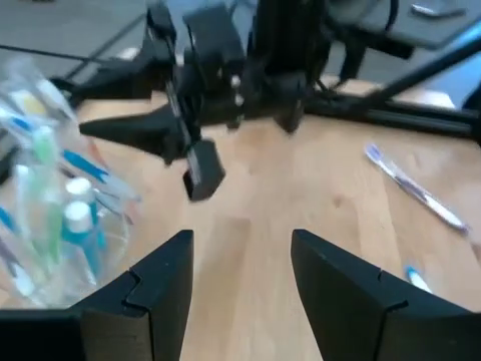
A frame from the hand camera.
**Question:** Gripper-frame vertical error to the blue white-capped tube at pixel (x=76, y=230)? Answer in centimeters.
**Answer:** Down 9 cm.

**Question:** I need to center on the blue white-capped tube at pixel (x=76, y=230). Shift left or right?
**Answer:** Left.

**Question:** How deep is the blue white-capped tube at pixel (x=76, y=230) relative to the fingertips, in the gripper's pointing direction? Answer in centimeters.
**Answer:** ~17 cm.

